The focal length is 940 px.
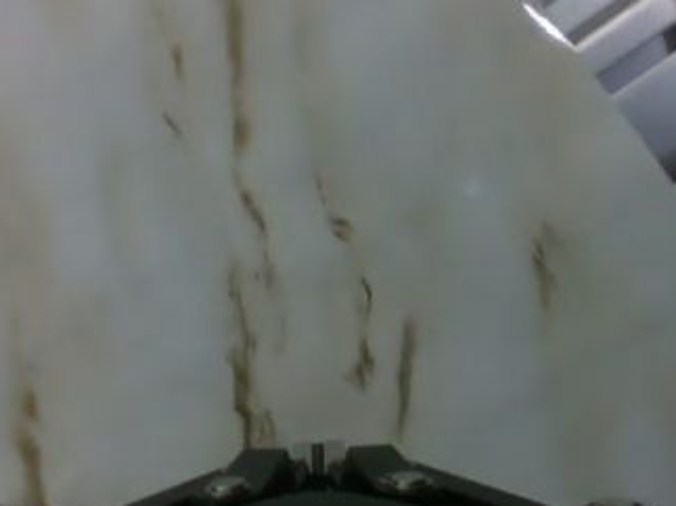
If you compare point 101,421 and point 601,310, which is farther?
point 101,421

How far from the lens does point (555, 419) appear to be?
1.162 ft

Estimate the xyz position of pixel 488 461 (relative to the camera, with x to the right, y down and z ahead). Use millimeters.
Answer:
(56, 78, 359)

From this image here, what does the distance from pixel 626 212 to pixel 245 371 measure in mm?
154

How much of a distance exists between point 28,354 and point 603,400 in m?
0.22

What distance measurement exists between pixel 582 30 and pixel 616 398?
0.14 meters

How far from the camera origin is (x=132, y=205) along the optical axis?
0.36 meters

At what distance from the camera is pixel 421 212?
1.152ft

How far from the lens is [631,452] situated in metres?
0.35

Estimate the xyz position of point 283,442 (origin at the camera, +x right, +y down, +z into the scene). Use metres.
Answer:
(-0.021, 0.072, 0.367)

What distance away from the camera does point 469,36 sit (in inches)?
13.48

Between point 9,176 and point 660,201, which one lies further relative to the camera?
point 9,176

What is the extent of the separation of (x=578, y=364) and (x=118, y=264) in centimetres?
17.8

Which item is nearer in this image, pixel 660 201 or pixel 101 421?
pixel 660 201

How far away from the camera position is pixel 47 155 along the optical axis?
363mm

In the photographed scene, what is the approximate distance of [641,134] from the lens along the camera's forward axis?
1.123 feet

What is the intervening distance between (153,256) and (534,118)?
15.3 cm

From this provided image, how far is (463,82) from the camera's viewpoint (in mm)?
344

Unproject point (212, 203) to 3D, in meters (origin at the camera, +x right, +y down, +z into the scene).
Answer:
(-0.048, -0.019, 0.359)

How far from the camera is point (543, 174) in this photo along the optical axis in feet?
1.13

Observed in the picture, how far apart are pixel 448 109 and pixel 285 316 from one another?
3.91 inches
